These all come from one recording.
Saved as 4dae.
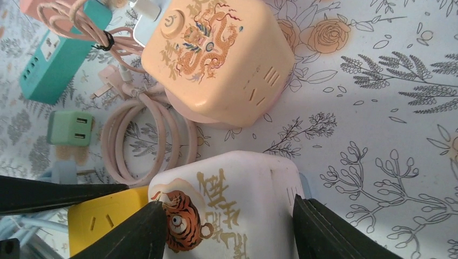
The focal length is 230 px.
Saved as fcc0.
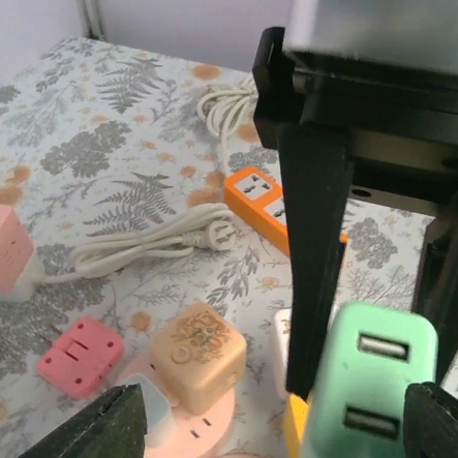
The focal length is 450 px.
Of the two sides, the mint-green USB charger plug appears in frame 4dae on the left.
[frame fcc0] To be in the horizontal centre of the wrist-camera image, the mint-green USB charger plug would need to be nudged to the left.
